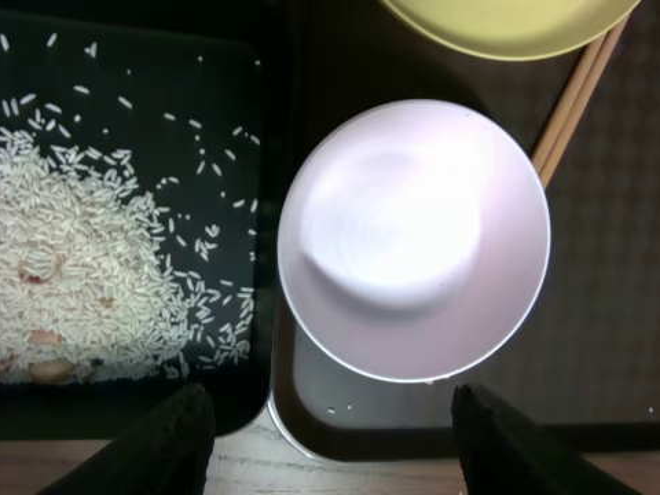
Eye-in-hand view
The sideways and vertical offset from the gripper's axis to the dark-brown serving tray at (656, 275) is 19.5 cm to the right and 5.8 cm down.
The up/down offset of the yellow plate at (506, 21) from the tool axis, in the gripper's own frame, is 7.7 cm up.
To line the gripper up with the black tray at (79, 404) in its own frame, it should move 11.5 cm to the left and 8.3 cm down.
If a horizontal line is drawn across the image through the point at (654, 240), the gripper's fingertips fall below it.
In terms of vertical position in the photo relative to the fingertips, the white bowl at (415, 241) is further up.
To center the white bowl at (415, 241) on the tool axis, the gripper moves 4.5 cm to the right and 2.6 cm down.
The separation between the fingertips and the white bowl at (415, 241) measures 14.8 cm.
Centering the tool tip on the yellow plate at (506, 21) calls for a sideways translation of 9.1 cm to the right.
